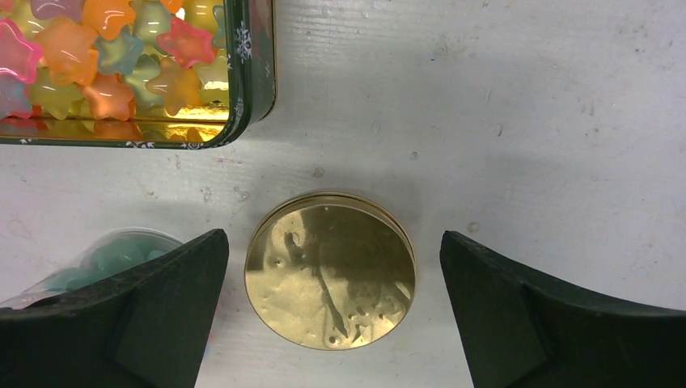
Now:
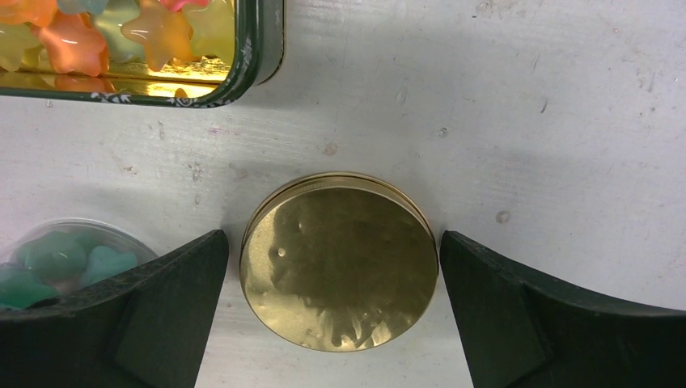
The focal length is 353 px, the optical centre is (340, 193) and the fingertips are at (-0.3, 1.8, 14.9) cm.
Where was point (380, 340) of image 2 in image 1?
[369, 340]
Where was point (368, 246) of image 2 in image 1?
[354, 255]
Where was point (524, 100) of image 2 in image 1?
[482, 126]
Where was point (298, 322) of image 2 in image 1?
[296, 323]
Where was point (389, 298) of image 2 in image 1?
[375, 302]
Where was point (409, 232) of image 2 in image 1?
[390, 243]
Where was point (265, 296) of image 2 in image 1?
[267, 300]
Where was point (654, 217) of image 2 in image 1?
[611, 225]
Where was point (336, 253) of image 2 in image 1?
[326, 261]
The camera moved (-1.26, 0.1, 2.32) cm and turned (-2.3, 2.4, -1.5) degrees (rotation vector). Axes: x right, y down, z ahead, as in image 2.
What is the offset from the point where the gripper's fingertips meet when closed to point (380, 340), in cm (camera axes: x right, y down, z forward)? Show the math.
Same point in image 1: (369, 340)
Lens distortion: small
Corrected for the turn = (369, 340) rotated by (2.3, -2.4, 1.5) degrees = (350, 324)
Parallax in x = 350 - 380 = -30 px
Pixels from centre = 350 - 340 = 10 px
Depth = (focal length * move right - pixels from centre * move ahead) / parallax = (353 * (-1.26) - 10 * 2.32) / (-30) = (-444.78 - 23.2) / (-30) = -467.98 / (-30) = 15.6 cm
Right of the camera = (x - centre x) * depth / focal length = (380 - 340) * 15.6 / 353 = 1.8 cm
Down from the camera = (y - centre y) * depth / focal length = (340 - 193) * 15.6 / 353 = 6.5 cm
Offset = (right, down, depth) - fingertips = (1.8, 6.5, 15.6) - (-0.3, 1.8, 14.9) = (2.1, 4.7, 0.7) cm
Would the fingertips close on that exact spot? no
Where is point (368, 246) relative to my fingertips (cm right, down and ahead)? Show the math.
Same point in image 1: (354, 255)
Lens distortion: small
Corrected for the turn = (354, 255) rotated by (2.3, -2.4, 1.5) degrees = (338, 241)
Parallax in x = 338 - 368 = -30 px
Pixels from centre = 338 - 340 = -2 px
Depth = (focal length * move right - pixels from centre * move ahead) / parallax = (353 * (-1.26) - (-2) * 2.32) / (-30) = (-444.78 - (-4.64)) / (-30) = -440.14 / (-30) = 14.7 cm
Right of the camera = (x - centre x) * depth / focal length = (368 - 340) * 14.7 / 353 = 1.2 cm
Down from the camera = (y - centre y) * depth / focal length = (246 - 193) * 14.7 / 353 = 2.2 cm
Offset = (right, down, depth) - fingertips = (1.2, 2.2, 14.7) - (-0.3, 1.8, 14.9) = (1.5, 0.4, -0.2) cm
Would the fingertips close on that exact spot? yes
